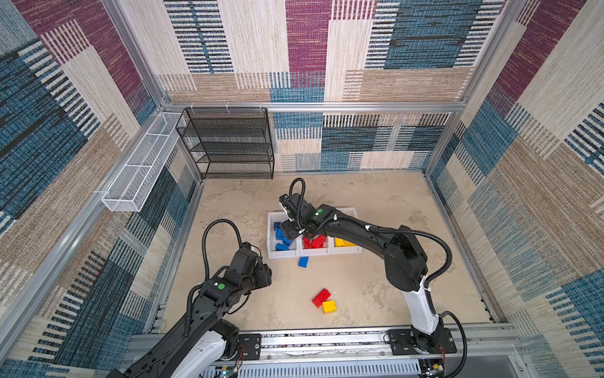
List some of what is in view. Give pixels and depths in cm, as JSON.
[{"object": "aluminium front rail", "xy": [495, 346], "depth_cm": 75.5}, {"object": "yellow lego", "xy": [329, 306], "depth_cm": 80.6}, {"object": "white wire mesh basket", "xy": [130, 190], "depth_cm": 92.8}, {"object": "black wire shelf rack", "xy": [224, 142], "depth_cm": 111.4}]
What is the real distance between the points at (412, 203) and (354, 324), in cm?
60.8
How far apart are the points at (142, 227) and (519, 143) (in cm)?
125.7
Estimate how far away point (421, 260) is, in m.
0.551
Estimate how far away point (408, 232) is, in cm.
53.7
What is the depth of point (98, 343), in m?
0.654
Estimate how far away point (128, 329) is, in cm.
76.4
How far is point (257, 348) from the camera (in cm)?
74.4
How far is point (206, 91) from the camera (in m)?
0.919
